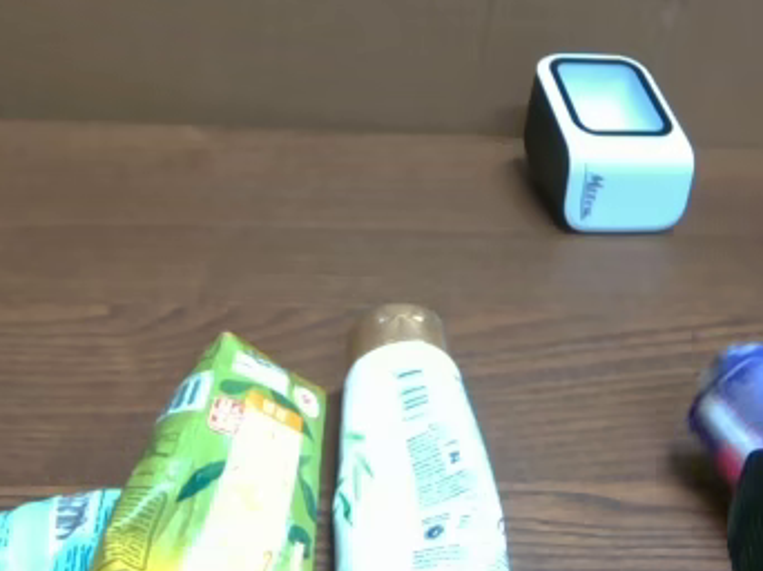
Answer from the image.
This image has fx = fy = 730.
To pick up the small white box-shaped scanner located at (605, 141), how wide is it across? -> 4.3 in.
